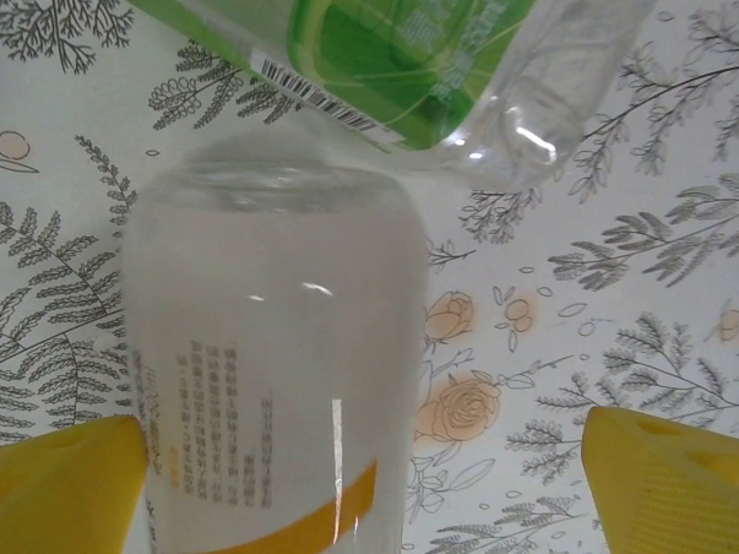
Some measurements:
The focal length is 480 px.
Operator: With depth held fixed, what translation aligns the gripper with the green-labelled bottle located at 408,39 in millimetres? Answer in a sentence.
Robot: Getting the TCP in line with the green-labelled bottle located at 408,39 takes 8 mm right and 70 mm up.
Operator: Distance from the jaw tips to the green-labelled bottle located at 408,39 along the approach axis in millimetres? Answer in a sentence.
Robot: Along the gripper's pointing direction, the green-labelled bottle located at 408,39 lies ahead of the fingertips by 19 mm.
